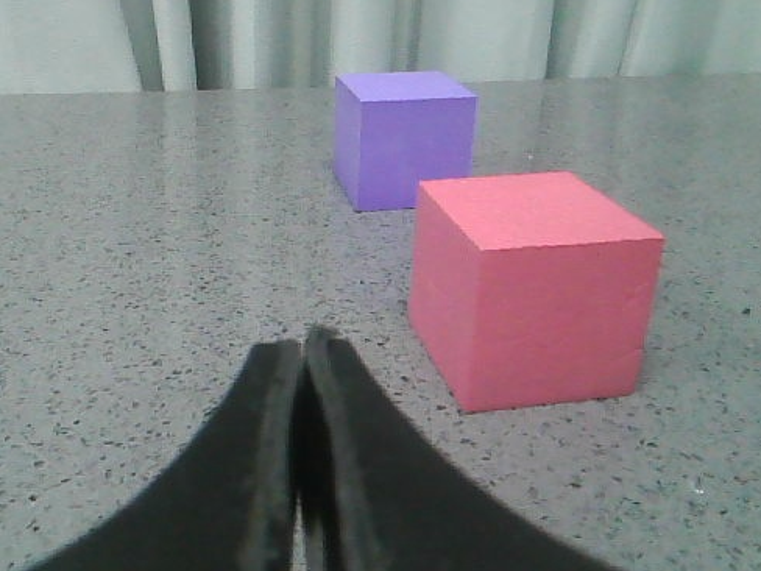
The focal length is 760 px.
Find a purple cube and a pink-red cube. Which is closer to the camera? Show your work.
Purple cube: pixel (407, 122), depth ≈ 38.6 cm
Pink-red cube: pixel (535, 272), depth ≈ 23.2 cm
Depths: 23.2 < 38.6
Answer: pink-red cube
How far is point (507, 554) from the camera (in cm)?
6.4
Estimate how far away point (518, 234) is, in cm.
23.5
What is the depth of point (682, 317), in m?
0.305
